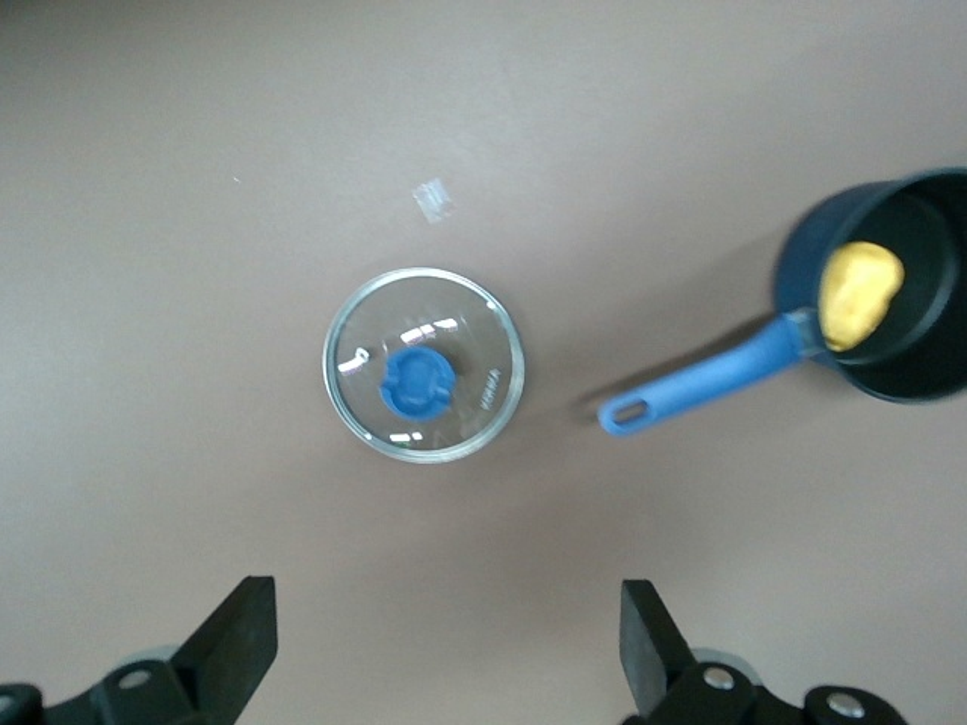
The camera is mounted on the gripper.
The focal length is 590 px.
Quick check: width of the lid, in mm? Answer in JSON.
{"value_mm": 174}
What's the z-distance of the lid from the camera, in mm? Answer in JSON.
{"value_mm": 463}
